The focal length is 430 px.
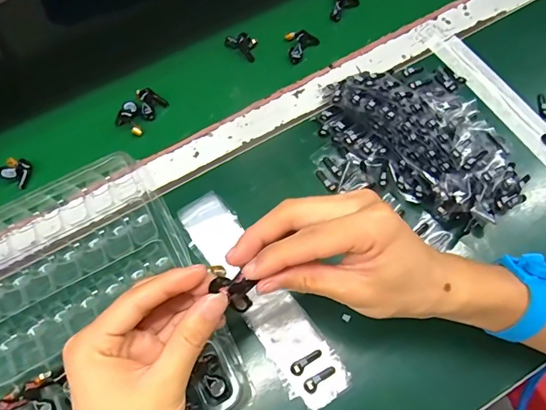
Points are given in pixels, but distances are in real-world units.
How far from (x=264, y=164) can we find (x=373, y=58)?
174 mm

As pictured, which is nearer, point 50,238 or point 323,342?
point 323,342

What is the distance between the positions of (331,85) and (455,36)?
0.512 ft

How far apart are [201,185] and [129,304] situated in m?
0.183

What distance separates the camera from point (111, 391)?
0.237m

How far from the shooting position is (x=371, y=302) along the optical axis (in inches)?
10.29

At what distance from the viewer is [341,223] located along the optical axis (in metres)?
0.247

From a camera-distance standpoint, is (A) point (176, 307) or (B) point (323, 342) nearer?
(A) point (176, 307)

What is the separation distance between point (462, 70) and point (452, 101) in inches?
2.14

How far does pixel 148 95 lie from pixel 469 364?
0.395 m

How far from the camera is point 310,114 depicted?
1.440 ft

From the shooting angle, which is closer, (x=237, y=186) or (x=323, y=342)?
(x=323, y=342)

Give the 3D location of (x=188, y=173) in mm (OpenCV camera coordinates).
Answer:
(-84, -31, 423)

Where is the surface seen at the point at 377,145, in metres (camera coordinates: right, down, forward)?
(0.098, -0.056, 0.403)

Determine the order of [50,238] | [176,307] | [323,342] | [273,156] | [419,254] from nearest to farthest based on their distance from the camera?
[419,254], [176,307], [323,342], [50,238], [273,156]

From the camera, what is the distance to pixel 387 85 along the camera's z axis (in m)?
0.424

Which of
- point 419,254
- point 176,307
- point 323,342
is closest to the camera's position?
point 419,254

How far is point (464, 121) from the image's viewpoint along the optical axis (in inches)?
16.26

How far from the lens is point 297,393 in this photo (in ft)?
1.072

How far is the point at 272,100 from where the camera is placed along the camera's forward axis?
453 mm

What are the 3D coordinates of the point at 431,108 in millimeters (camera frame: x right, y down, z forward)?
(149, -91, 400)

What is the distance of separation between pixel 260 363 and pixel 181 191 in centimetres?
17.6

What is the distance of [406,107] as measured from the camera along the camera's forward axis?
0.405 m
